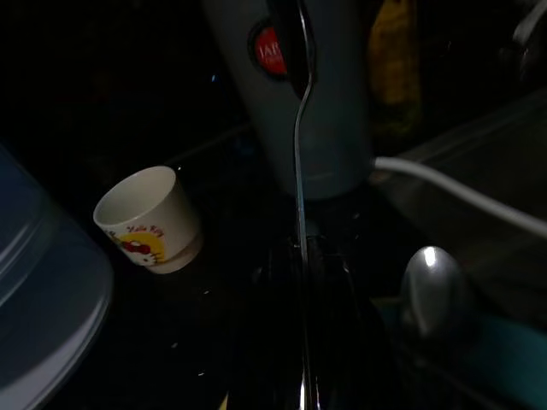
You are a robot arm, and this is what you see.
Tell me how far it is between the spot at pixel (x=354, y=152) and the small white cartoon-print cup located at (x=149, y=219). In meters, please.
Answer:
0.197
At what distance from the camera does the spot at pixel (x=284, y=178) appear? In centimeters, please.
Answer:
36.1
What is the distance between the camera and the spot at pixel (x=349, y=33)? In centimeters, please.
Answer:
26.9
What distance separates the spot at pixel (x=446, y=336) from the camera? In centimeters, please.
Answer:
18.8
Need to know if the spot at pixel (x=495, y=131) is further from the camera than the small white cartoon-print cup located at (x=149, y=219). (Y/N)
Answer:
Y
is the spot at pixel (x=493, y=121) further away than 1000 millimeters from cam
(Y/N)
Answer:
N
